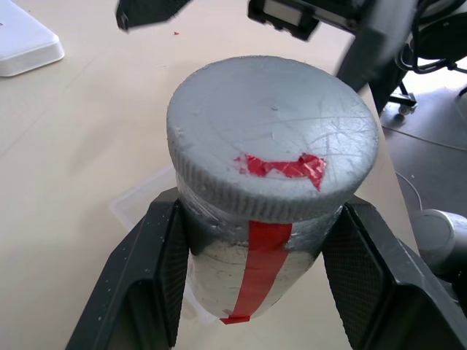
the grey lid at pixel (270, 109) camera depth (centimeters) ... 7
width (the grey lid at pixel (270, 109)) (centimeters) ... 5
